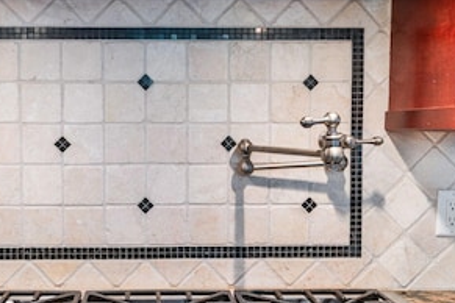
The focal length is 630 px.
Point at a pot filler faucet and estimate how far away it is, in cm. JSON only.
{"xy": [322, 153], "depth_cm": 135.8}
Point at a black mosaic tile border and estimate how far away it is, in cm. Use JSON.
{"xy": [150, 249], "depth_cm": 147.9}
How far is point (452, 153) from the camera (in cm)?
146.4
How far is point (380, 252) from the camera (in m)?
1.486
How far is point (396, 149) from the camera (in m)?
1.474
